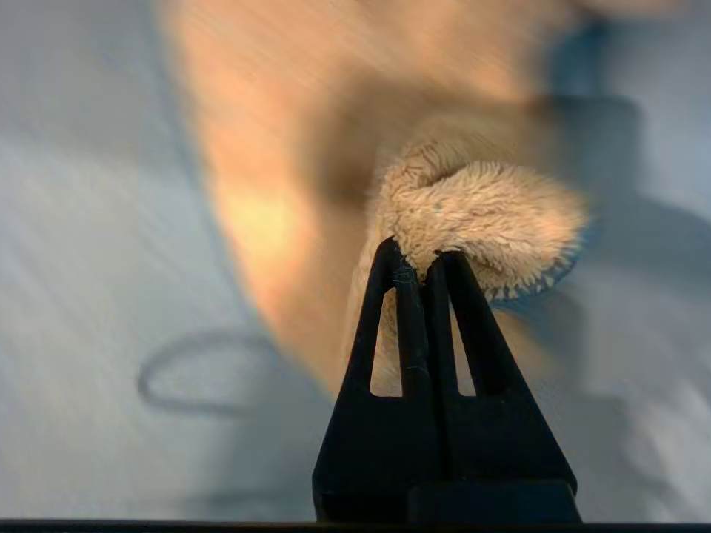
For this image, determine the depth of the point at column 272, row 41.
19.4 centimeters
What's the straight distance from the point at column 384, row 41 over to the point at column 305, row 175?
6.0 centimeters
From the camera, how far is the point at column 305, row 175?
20.0 centimeters
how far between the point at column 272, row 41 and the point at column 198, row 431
18.1 centimeters
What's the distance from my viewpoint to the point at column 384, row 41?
18.2 centimeters
